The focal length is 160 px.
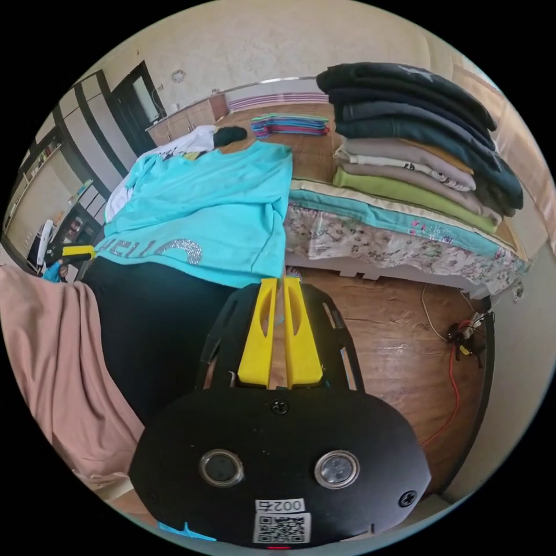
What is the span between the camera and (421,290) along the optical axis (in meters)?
0.832

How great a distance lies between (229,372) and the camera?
0.194 ft

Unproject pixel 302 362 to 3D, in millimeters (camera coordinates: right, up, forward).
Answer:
(10, -35, 65)

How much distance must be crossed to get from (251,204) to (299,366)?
33.8 cm

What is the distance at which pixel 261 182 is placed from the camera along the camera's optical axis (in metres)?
0.381

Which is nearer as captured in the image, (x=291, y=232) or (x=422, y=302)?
(x=291, y=232)

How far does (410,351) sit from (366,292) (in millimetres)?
461

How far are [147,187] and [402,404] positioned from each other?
164.9 centimetres

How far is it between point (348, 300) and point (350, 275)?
0.476 feet

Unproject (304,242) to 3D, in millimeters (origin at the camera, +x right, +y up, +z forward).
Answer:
(93, 146, 603)

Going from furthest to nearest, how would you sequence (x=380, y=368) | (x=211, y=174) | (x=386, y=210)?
(x=380, y=368), (x=211, y=174), (x=386, y=210)

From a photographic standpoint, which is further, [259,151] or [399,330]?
[399,330]

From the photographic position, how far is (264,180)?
1.244 ft

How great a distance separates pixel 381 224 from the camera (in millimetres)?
421

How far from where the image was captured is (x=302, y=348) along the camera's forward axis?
7.0cm

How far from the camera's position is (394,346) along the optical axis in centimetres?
74.1

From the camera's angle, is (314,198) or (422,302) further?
(422,302)

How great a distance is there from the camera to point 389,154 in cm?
27.3

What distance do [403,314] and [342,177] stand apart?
0.866 metres

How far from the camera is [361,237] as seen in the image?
514mm

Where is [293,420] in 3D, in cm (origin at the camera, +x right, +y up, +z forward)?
(0.5, -4.5, 4.1)

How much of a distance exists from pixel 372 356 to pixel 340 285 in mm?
451

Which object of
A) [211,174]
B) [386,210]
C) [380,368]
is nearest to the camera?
[386,210]
